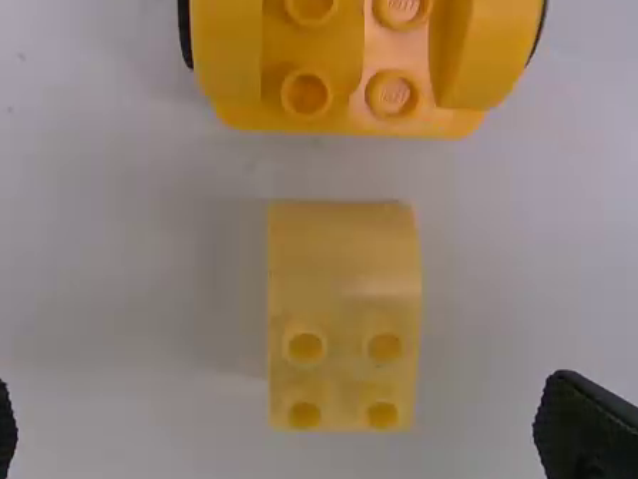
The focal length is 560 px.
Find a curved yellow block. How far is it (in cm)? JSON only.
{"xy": [346, 312], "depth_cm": 11.2}
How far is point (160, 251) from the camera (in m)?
0.134
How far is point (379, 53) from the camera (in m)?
0.098
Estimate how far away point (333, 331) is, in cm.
11.3
